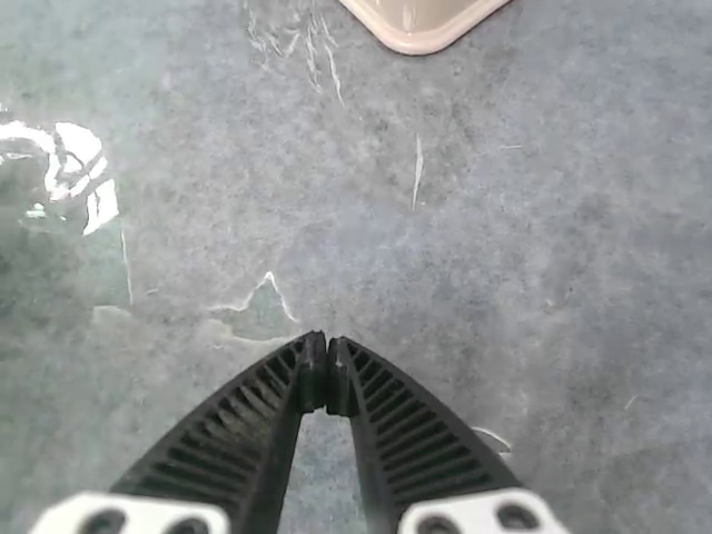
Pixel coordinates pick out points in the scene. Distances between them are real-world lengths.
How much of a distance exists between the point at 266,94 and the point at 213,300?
8.2 cm

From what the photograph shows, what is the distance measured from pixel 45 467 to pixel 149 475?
0.339ft

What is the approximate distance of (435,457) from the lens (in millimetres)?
86

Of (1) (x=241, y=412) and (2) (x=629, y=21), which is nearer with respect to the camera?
(1) (x=241, y=412)

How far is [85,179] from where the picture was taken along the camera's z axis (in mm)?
191

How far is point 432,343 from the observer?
0.155 m

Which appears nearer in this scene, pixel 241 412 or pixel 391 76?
pixel 241 412

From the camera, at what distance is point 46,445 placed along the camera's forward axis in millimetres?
160

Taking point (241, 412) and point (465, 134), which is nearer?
point (241, 412)

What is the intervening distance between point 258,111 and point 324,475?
0.129 metres

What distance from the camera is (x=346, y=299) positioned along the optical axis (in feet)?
0.534

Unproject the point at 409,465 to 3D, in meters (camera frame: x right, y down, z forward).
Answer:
(0.010, 0.034, 0.085)

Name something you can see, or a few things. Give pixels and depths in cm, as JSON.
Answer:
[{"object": "pale scuff", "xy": [261, 306], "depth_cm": 16.6}, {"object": "basket", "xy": [422, 22], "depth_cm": 18.7}, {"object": "grey tabletop", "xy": [579, 234], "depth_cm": 16.0}]

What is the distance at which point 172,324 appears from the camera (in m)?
0.168

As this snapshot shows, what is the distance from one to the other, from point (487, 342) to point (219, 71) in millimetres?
144

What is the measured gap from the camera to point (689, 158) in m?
0.164

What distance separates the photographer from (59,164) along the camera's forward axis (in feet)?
0.638

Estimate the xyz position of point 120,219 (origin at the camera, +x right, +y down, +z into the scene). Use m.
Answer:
(-0.083, -0.015, 0.183)
